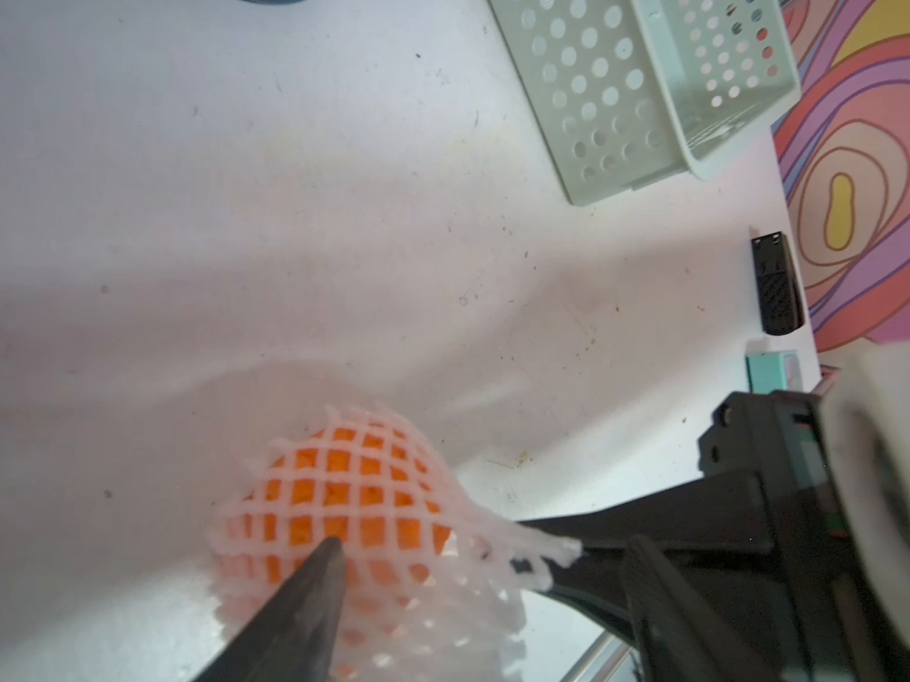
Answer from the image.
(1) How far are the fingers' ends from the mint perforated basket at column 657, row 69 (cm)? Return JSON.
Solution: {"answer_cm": 21.0}
